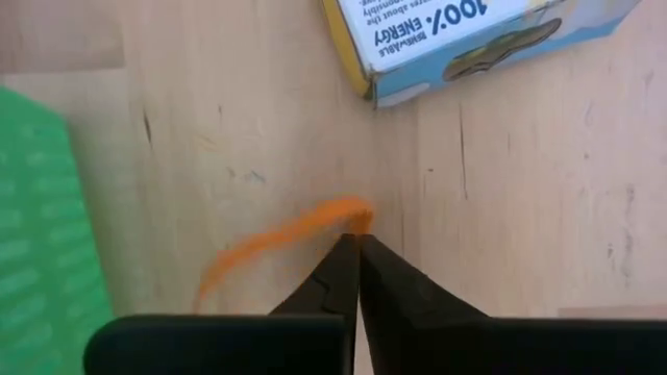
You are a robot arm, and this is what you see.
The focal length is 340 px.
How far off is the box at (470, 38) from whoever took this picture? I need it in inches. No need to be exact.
about 3 in
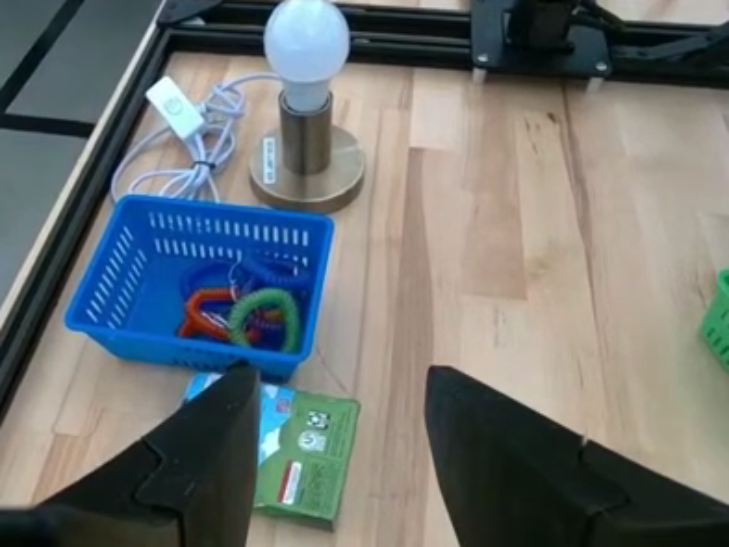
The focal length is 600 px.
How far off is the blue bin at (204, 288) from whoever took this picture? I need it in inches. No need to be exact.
about 17 in
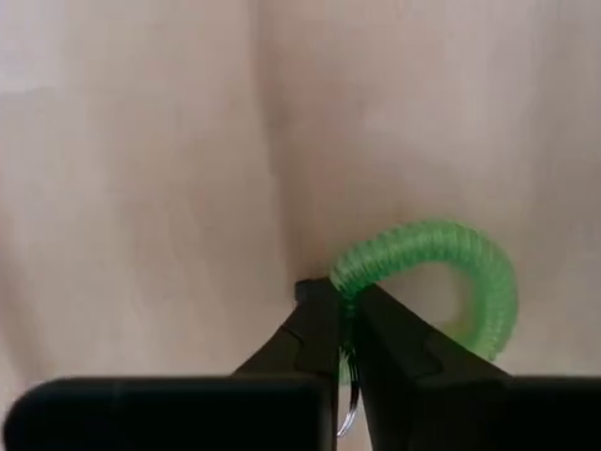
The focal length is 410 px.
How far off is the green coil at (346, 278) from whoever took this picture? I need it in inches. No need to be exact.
about 4 in
